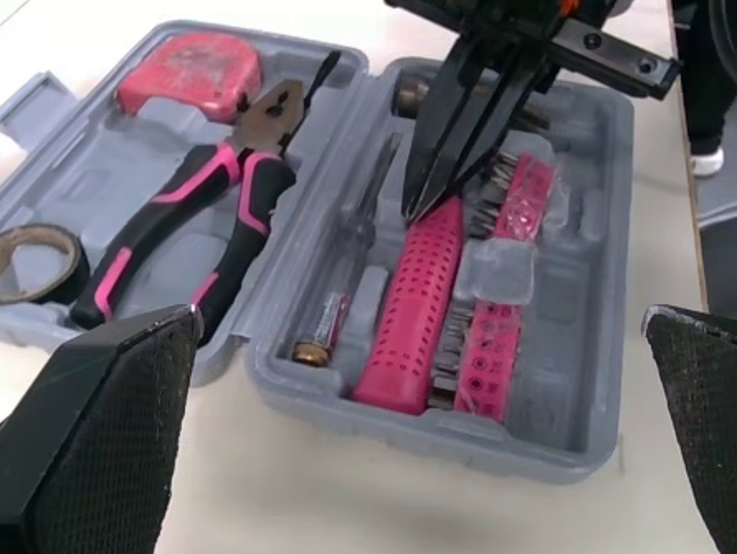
* **true distance the spot at (428,372) to the tool case located at (47,195):** 17.9 centimetres
* **depth at the pliers located at (166,214):** 26.3 centimetres
* **the spot at (407,548) z distance from camera:** 19.5 centimetres
